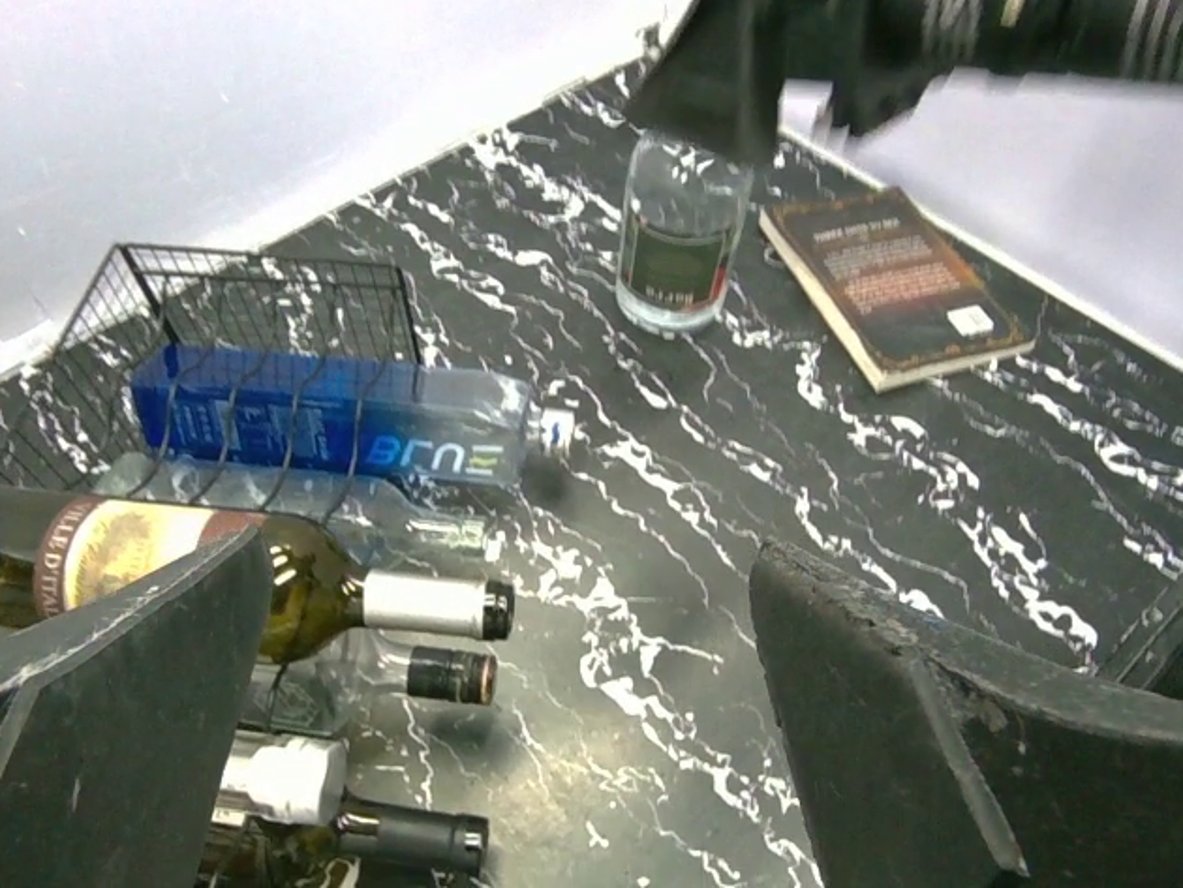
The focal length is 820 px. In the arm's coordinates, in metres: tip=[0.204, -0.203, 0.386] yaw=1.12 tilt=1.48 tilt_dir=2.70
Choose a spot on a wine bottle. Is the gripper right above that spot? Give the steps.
Wine bottle: at (380, 522)
Spot straight below the gripper: (516, 853)
Offset right in the image ≈ -0.088 m
Offset up in the image ≈ 0.186 m
Image right, in the arm's axes = (cos(yaw), sin(yaw)) = (cos(1.12), sin(1.12)) = (0.436, 0.900)
Image up, in the arm's axes = (-sin(yaw), cos(yaw)) = (-0.900, 0.436)
Move = offset right × image right + offset up × image up = -0.088 × (0.436, 0.900) + 0.186 × (-0.900, 0.436) = (-0.206, 0.002) m
New position = tip + move = (0.204, -0.203) + (-0.206, 0.002) = (-0.002, -0.201) m
Length of the move = √((-0.206)² + 0.002²) = 0.206 m
Lined up (within 0.02 m)? 0.206 ≥ 0.02, so no
